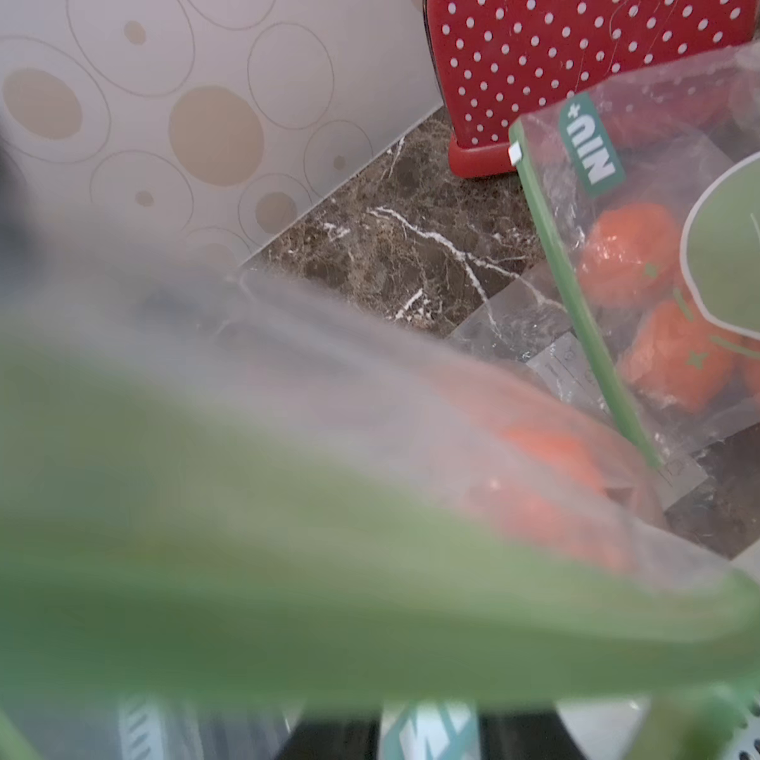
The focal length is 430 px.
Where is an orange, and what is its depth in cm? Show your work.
Pixel: (629, 254)
Opposite edges: (623, 306), (634, 202)
Size in the image = √((634 - 623)² + (306 - 202)²) = 105 px
True size ≈ 6.4 cm
Depth = focal length × true size / size in the image = 430 × 6.4 / 105 = 26.2 cm
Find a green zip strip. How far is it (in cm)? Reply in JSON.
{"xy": [621, 405], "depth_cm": 25.2}
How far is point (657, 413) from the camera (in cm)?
24.3
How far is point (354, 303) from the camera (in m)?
0.451
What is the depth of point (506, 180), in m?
0.453
